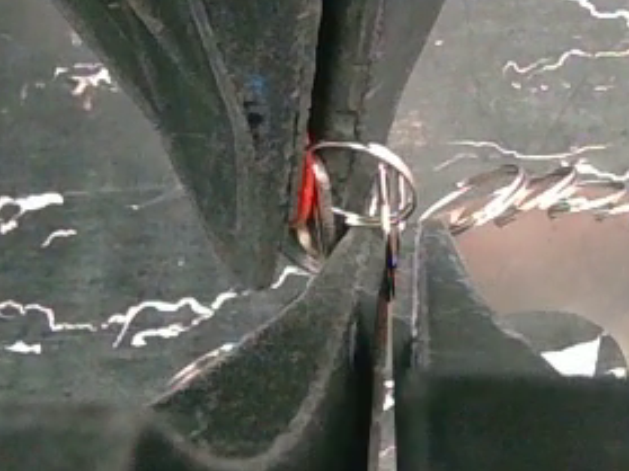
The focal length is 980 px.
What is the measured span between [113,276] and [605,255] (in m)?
0.154

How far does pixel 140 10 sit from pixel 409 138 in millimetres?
189

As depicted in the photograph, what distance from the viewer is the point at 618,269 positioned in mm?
180

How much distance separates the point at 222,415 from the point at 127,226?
22.0 cm

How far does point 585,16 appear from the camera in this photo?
323mm

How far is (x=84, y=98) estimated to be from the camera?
30.9 centimetres

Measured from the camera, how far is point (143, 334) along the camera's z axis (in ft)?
0.921

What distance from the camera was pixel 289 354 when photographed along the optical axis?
0.094 m

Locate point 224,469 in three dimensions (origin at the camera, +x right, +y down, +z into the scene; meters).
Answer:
(-0.004, 0.010, 0.045)

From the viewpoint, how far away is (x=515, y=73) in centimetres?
31.3

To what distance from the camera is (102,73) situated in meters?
0.312

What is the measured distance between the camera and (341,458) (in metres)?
0.082

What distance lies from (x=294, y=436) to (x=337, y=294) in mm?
45

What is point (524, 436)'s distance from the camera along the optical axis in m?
0.033

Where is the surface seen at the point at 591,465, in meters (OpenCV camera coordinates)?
(0.009, 0.008, 0.032)

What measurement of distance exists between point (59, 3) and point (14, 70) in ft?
0.593

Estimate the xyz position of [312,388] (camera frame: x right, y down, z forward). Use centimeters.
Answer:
(0.0, 1.3, 8.5)
